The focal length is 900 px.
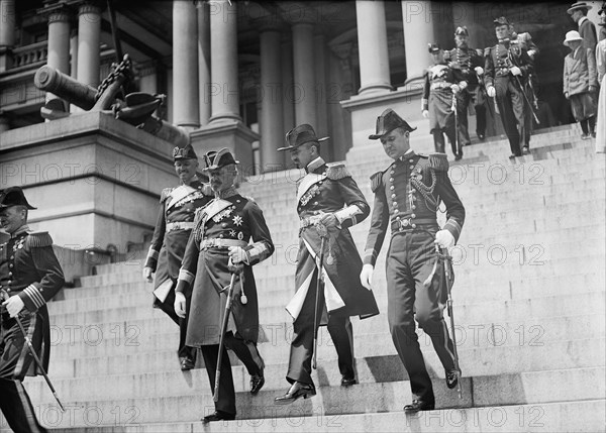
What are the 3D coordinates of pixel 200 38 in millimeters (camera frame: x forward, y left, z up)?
(21734, 2486, 4311)

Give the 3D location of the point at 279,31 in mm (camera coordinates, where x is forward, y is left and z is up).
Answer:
(25938, 687, 5350)

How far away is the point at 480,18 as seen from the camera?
2116 cm

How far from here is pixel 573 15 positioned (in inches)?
526

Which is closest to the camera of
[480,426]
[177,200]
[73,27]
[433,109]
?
[480,426]

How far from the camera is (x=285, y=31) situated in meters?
26.0

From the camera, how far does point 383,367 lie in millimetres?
7211

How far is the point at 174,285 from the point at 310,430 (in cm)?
246

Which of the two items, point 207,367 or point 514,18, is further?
point 514,18

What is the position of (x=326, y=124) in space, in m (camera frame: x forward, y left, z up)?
(26.02, -0.69, 2.67)

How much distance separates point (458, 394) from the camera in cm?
647

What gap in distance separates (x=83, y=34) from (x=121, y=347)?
17.7 m

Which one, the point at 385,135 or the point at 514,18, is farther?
the point at 514,18

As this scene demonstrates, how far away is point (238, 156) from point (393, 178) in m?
13.1

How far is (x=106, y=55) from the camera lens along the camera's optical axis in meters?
29.0

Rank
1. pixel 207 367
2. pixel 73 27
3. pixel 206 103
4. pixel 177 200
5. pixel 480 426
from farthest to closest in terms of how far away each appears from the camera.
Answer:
pixel 73 27
pixel 206 103
pixel 177 200
pixel 207 367
pixel 480 426

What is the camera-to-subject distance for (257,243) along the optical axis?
23.2ft

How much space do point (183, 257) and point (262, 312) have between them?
148 centimetres

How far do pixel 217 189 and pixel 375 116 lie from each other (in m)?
10.8

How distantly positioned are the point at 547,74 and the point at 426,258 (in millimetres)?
20457

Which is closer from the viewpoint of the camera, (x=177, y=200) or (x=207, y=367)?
(x=207, y=367)

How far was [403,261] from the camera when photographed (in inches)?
249

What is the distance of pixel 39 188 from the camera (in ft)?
41.4
